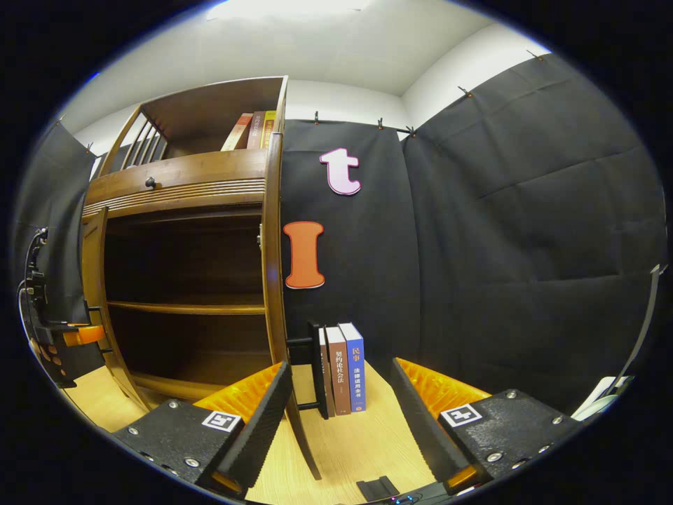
Judging from the image, how far is pixel (483,185) from pixel (495,247)? Answer in centimeters.
Pixel (483,185) and pixel (495,247) sit about 27.0 cm from each other.

Checking: how far is pixel (312,259) from my camera right now? Answer in centimeters.
From where the picture was taken, pixel (312,259) is about 93.7 cm away.

For pixel (495,247) and pixel (434,384), which is farther from the camera?
Depth comparison of pixel (495,247) and pixel (434,384): the farther is pixel (495,247).

Roughly how far is pixel (385,407) from pixel (253,379) in the actual scene? Answer in centimeters.
The actual distance between pixel (385,407) and pixel (253,379) is close to 59.3 cm.

